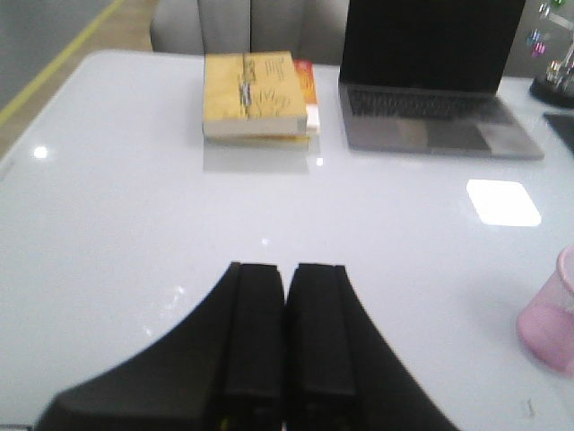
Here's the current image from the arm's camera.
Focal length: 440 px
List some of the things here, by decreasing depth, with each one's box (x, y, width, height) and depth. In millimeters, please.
gray chair: [150, 0, 199, 65], 1072 mm
black round stand: [530, 76, 44, 32], 832 mm
laptop: [339, 0, 205, 159], 800 mm
yellow book: [203, 51, 104, 86], 633 mm
pink cup: [517, 244, 57, 134], 403 mm

